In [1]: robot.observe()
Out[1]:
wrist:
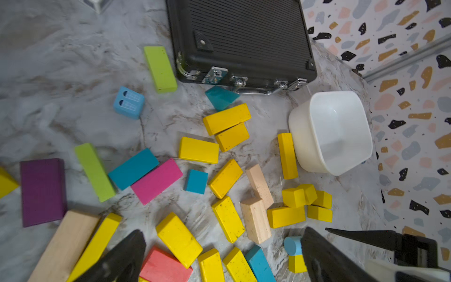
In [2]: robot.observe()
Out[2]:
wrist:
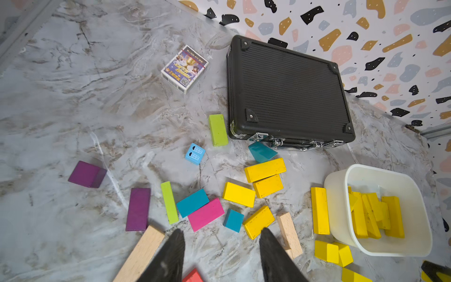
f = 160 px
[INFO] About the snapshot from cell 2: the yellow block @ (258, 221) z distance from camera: 11.7in
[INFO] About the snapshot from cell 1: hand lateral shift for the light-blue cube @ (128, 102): left 4.7in
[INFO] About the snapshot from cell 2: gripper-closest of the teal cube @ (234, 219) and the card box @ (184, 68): the teal cube
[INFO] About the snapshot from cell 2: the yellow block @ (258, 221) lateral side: right
